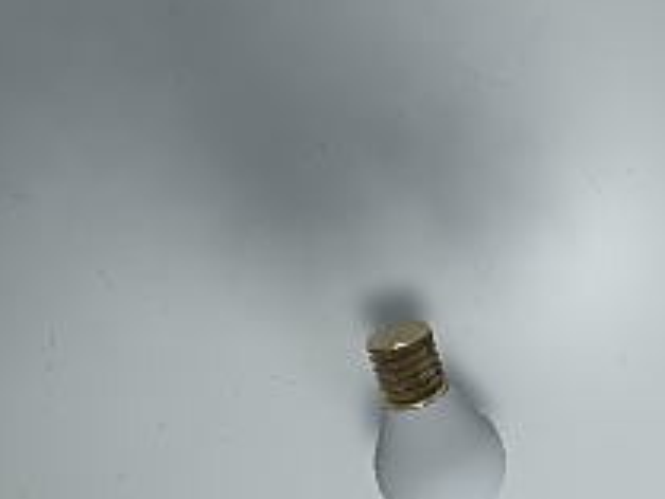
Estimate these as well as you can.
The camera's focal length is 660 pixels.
<question>How far is point (462,96) from the bulb at (431,437)? Roughly is fine.</question>
<answer>0.13m</answer>
<question>How far is point (167,49) from point (310,446)? Roughly is fine.</question>
<answer>0.18m</answer>
<question>How far is point (173,446) from point (466,1)? Roughly is fine.</question>
<answer>0.24m</answer>
<question>How far is point (447,338) from point (456,182)? Roughly is fine.</question>
<answer>0.06m</answer>
<question>Where along the depth axis is the bulb at (431,437), counting from the camera? Roughly is fine.</question>
<answer>0.23m</answer>
<question>distance from camera to point (167,49)? Roughly is fine.</question>
<answer>0.27m</answer>
<question>How far away from the viewer does point (310,446) sit? Roughly is fine.</question>
<answer>0.29m</answer>
<question>Is the gap between the camera and point (462,96) smaller than 0.5m? Yes or no?</question>
<answer>Yes</answer>
